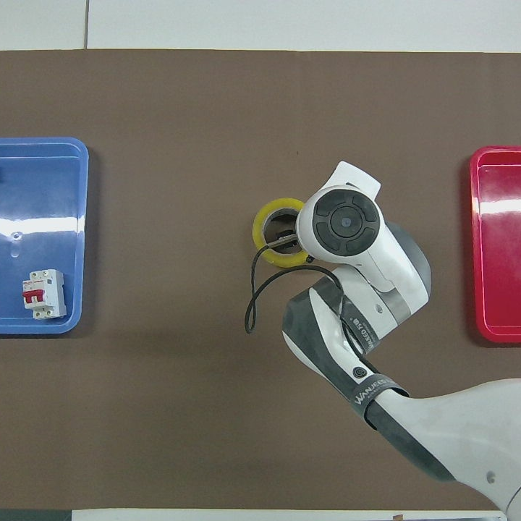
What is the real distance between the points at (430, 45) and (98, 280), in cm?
72.7
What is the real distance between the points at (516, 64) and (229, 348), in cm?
71.9
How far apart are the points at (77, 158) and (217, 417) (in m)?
0.507
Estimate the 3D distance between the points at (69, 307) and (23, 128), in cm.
33.7
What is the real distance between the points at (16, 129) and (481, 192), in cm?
82.8
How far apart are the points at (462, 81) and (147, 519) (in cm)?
92.6
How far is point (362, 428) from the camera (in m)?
0.824
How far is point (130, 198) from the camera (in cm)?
87.4
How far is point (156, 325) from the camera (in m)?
0.847
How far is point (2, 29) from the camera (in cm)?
91.3
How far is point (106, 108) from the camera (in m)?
0.885
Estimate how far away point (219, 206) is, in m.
0.873
